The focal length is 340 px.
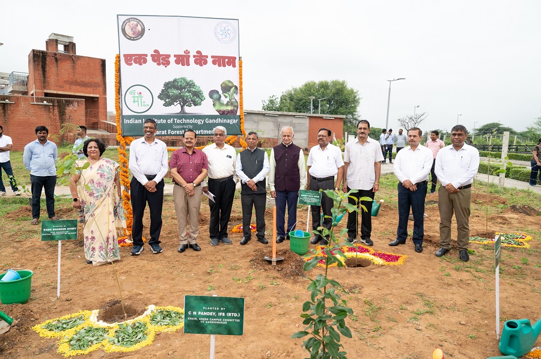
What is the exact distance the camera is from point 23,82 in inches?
1065

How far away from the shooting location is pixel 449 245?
5.17 m

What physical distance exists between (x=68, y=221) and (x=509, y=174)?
15792mm

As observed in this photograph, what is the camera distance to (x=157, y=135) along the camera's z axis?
20.2ft

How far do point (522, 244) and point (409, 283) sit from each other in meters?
2.87

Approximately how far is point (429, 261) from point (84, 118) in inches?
804

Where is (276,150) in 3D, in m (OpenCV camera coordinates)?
(0.10, -0.46, 5.56)

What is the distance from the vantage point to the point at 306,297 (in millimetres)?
3777

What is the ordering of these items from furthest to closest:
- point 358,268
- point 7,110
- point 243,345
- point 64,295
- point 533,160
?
point 7,110 → point 533,160 → point 358,268 → point 64,295 → point 243,345

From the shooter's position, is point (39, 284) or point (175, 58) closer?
point (39, 284)

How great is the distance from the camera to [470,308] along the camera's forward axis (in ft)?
11.8

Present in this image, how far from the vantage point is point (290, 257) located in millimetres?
4926

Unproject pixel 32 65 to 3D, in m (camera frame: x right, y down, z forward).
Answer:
(-15.65, -7.54, 22.70)

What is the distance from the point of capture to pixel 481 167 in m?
13.5

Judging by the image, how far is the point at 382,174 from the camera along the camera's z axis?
13.9m

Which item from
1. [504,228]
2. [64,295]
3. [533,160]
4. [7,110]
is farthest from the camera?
[7,110]

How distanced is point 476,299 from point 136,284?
389cm

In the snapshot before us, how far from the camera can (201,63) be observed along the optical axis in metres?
6.30

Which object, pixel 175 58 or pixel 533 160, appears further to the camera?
pixel 533 160

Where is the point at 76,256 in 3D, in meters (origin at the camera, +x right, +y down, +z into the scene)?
(-2.91, 1.15, 5.15)

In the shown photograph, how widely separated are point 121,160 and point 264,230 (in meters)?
2.75

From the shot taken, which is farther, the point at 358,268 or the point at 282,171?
the point at 282,171

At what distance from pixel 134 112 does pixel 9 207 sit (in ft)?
14.0
